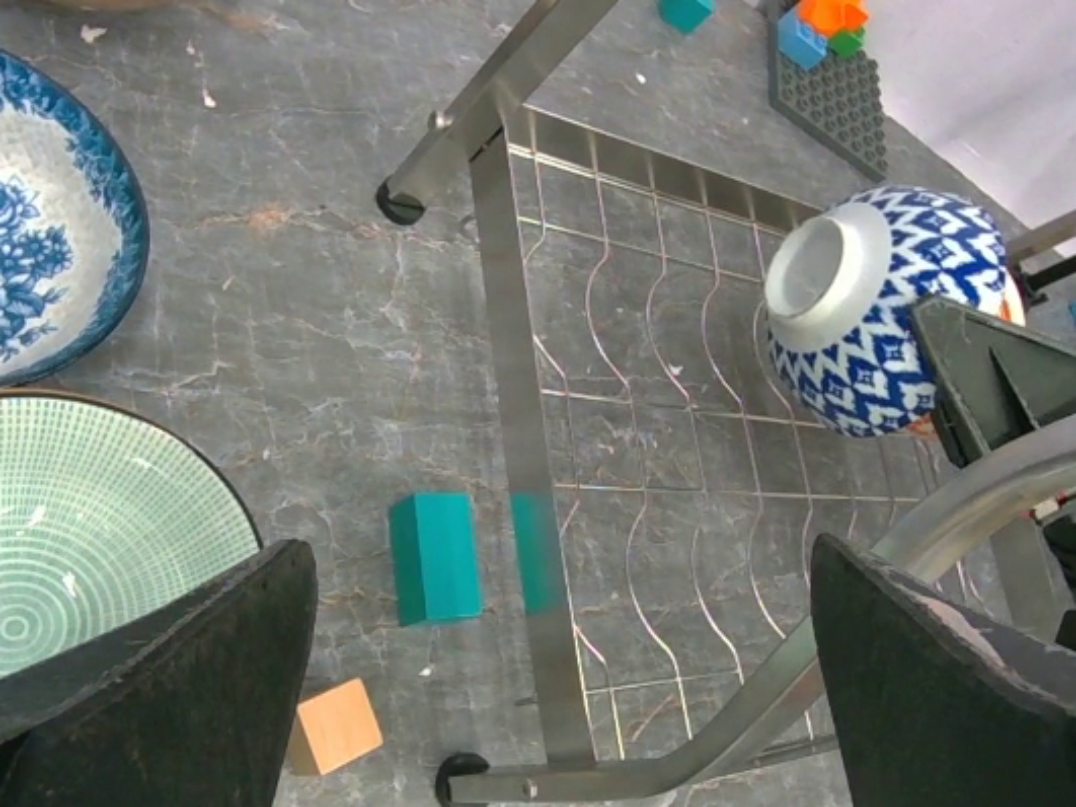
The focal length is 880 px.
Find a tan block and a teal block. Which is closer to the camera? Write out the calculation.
Tan block: pixel (339, 735), depth ≈ 29.9 cm
Teal block: pixel (434, 562), depth ≈ 34.0 cm
Compare the depths: 29.9 < 34.0
Answer: tan block
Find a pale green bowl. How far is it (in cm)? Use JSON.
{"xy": [11, 518], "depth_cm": 25.3}
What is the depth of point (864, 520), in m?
0.56
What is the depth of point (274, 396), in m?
0.35
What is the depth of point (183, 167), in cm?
35.4
